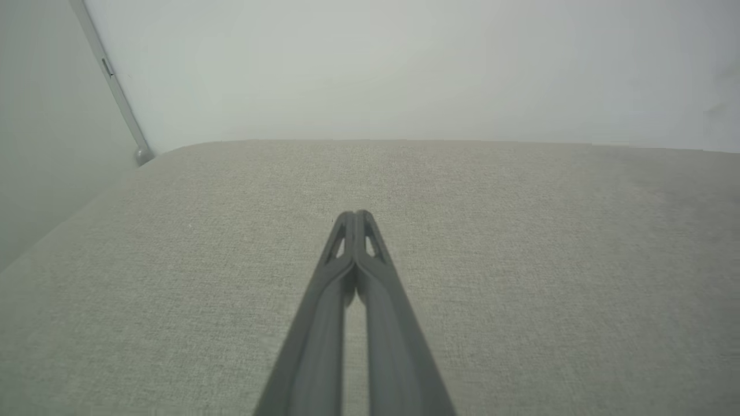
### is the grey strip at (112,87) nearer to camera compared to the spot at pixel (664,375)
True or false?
false

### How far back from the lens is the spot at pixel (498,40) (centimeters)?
56.1

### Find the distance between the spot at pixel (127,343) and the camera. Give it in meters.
0.191

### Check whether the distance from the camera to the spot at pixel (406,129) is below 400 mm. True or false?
false

